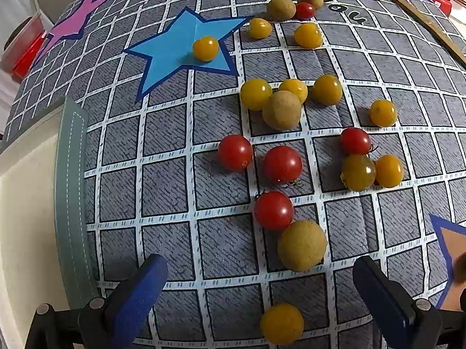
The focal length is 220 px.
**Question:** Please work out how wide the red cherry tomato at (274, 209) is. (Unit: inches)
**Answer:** 0.8

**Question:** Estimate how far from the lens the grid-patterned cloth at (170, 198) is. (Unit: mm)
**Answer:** 131

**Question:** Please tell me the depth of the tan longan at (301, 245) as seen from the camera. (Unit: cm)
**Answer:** 10.9

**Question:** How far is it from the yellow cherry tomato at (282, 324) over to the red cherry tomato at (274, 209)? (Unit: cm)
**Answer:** 6.2

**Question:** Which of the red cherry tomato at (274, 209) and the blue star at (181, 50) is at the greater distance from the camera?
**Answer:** blue star

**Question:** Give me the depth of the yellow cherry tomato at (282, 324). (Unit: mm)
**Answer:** 103

